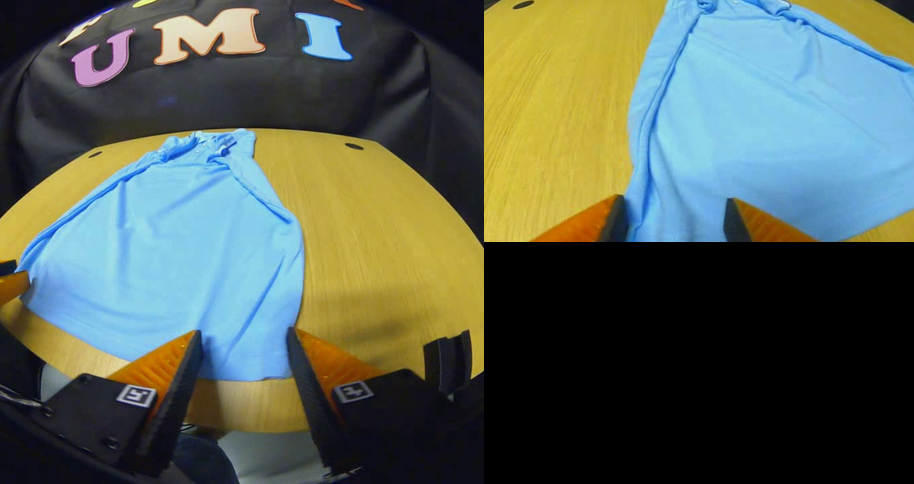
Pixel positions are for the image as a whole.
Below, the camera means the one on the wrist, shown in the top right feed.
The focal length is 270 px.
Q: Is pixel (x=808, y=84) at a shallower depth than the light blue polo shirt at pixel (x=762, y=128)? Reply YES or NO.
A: NO
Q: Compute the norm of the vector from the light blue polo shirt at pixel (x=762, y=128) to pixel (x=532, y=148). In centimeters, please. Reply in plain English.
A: The real-world distance between the light blue polo shirt at pixel (x=762, y=128) and pixel (x=532, y=148) is approximately 17.5 centimeters.
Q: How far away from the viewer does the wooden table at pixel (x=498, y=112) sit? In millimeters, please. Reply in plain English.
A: The depth of the wooden table at pixel (x=498, y=112) is 192 millimeters.
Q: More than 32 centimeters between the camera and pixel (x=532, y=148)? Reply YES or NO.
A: NO
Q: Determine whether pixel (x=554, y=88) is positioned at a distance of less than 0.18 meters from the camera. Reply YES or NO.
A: NO
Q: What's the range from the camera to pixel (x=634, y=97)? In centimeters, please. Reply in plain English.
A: Pixel (x=634, y=97) is at a depth of 21.1 centimeters.
